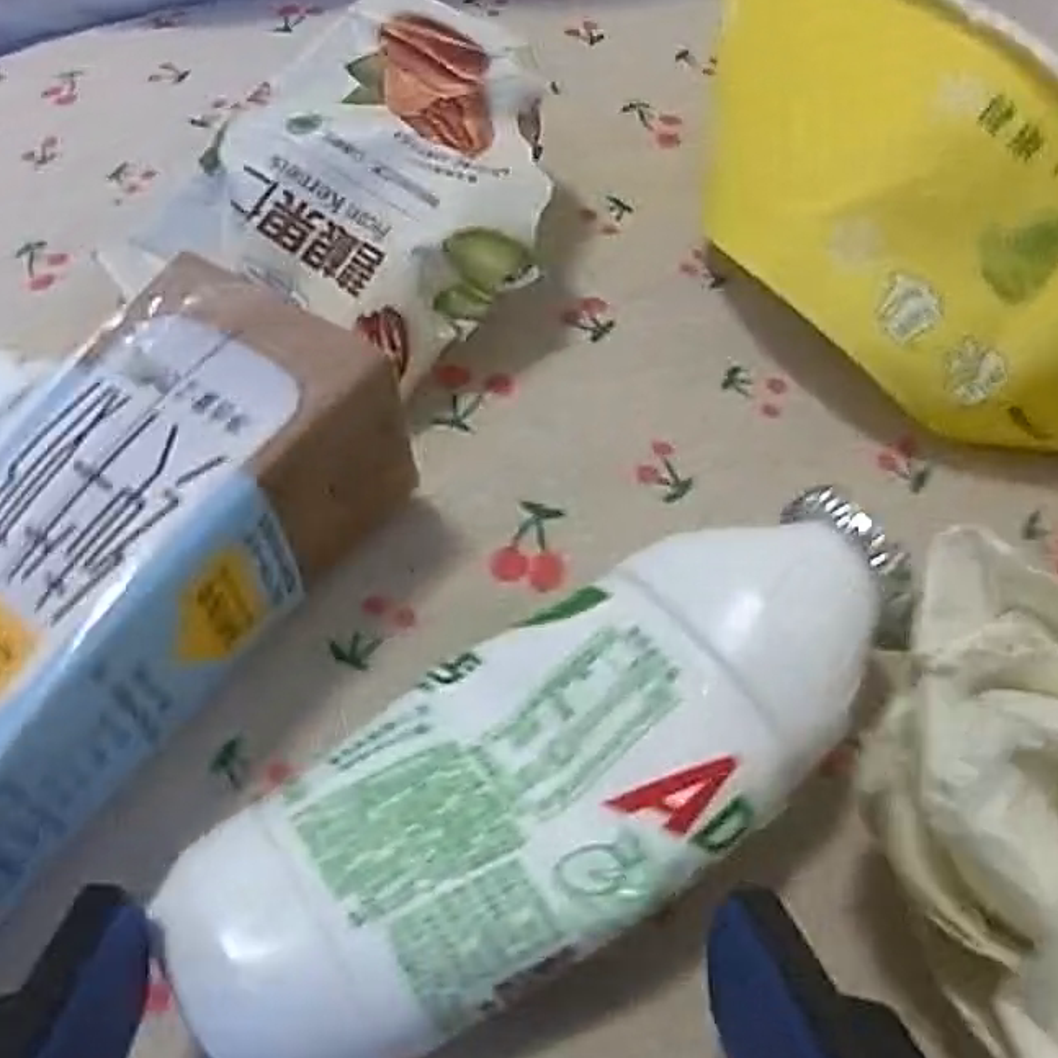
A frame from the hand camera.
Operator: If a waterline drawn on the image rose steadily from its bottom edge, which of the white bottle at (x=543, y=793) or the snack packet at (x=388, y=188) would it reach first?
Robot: The white bottle.
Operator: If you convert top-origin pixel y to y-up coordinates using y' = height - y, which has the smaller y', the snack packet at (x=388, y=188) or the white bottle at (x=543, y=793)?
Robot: The white bottle.
